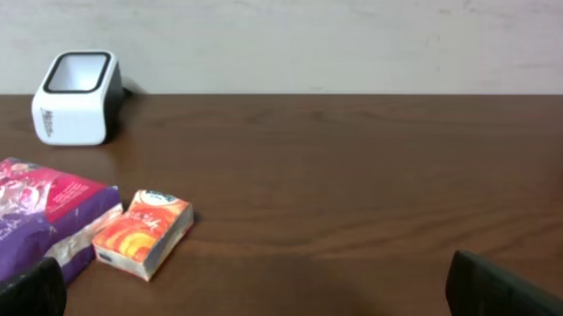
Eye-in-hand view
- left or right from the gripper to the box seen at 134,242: left
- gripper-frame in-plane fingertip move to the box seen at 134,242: left 9.0cm and down 11.4cm
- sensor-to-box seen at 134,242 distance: 29.2cm
